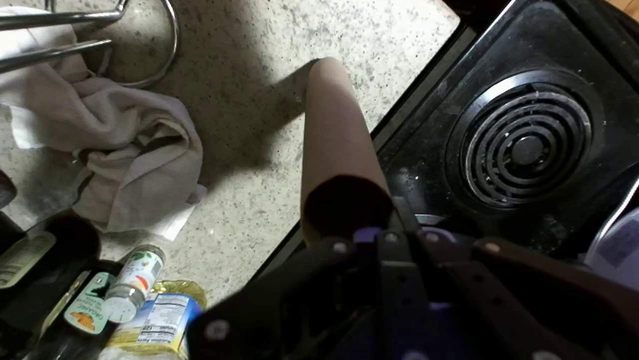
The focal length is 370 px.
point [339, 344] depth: 8.5 centimeters
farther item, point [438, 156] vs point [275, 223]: point [275, 223]
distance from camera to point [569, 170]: 45.1 centimeters
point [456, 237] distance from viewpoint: 45.2 centimeters
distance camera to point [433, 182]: 45.5 centimeters
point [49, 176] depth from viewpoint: 46.2 centimeters
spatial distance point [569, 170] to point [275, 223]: 38.3 centimeters
